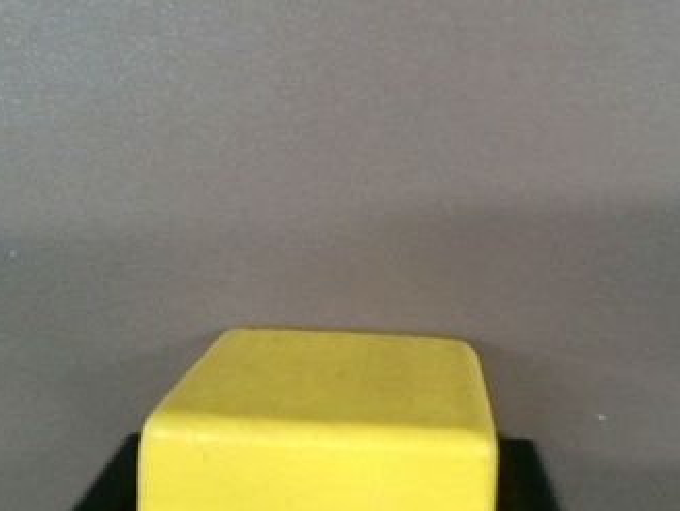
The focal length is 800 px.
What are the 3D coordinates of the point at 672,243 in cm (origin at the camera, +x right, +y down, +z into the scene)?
(6.4, -0.2, 14.9)

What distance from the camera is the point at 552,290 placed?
6.03 inches

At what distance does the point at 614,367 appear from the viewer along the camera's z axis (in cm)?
15.5

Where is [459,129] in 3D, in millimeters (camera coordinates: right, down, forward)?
(23, -24, 149)

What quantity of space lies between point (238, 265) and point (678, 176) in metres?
0.086

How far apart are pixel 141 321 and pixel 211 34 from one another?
0.058m

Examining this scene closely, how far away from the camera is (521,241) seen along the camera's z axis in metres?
0.152

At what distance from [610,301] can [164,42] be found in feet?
0.325

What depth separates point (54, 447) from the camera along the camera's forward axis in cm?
16.9

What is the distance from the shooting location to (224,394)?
12.5cm

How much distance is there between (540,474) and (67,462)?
95mm

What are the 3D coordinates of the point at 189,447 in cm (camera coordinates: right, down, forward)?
(-2.1, 2.6, 11.5)

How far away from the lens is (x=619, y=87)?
5.72 inches

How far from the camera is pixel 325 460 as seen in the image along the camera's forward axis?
4.50 inches

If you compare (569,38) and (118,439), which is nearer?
(569,38)

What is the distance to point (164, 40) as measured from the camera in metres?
0.152

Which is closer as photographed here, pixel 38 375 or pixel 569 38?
pixel 569 38

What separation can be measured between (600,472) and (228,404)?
8.0 centimetres

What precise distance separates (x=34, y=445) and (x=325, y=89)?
0.306 ft

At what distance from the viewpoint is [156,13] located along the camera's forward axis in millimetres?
151

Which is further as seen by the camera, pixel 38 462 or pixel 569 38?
pixel 38 462
